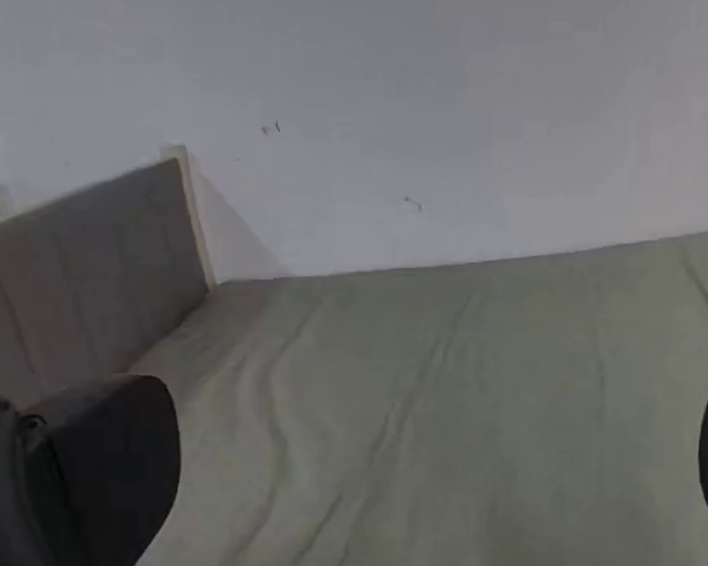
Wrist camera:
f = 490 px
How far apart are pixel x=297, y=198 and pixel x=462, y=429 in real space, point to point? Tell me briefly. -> Around 76.5 centimeters.
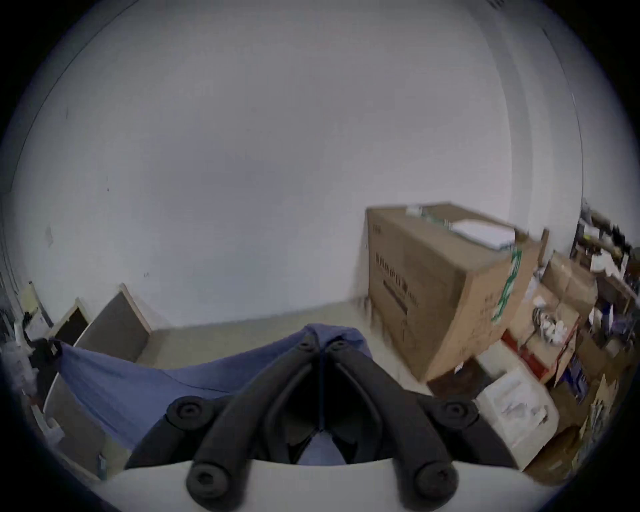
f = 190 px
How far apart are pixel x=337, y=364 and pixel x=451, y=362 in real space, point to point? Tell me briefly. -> Around 73.1 centimeters.
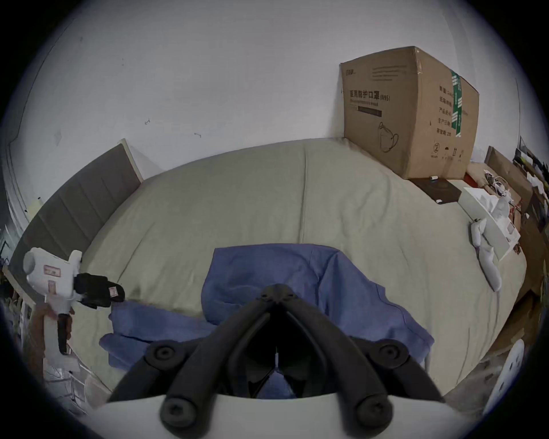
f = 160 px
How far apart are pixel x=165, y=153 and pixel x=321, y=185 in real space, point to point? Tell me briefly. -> Around 105.5 centimeters.
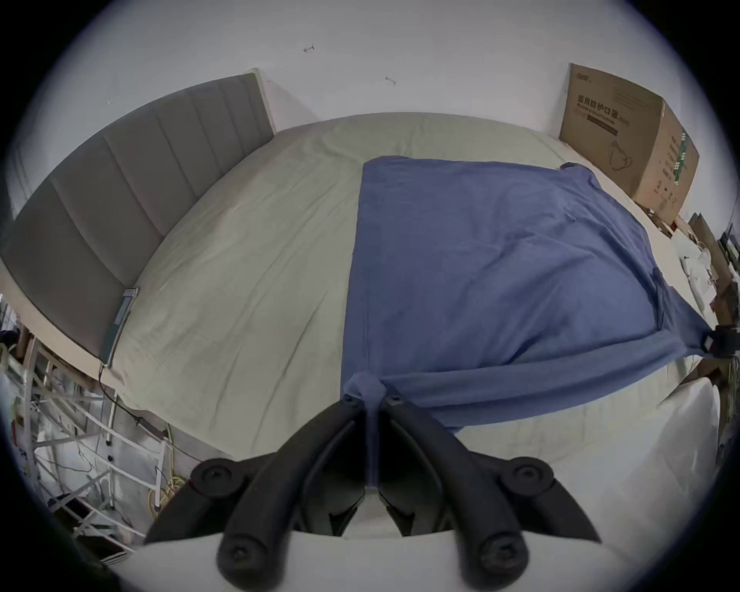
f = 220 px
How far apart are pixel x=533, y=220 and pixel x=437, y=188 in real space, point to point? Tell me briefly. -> Around 15.2 centimeters.
